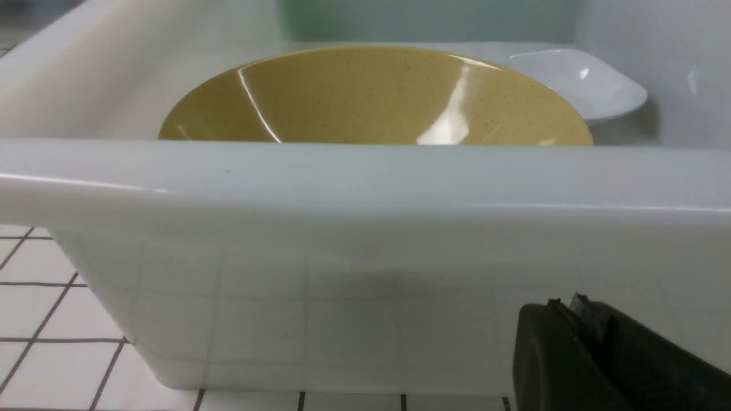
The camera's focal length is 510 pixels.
The distance from the camera to the point at (300, 192) is 13.2 cm.
Of the point at (562, 29) and the point at (308, 386), the one with the larger depth is the point at (562, 29).
The camera depth at the point at (531, 63) is 48.4 cm.
